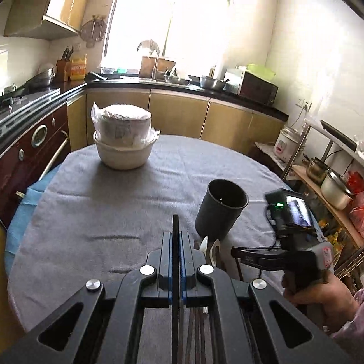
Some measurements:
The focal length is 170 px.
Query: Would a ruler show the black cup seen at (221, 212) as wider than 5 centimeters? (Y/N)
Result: Y
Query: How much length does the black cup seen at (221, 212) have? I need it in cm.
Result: roughly 12.8 centimeters
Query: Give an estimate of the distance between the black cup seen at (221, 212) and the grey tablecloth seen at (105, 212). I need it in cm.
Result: roughly 22.9 centimeters
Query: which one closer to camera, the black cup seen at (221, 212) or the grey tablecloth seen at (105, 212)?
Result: the black cup
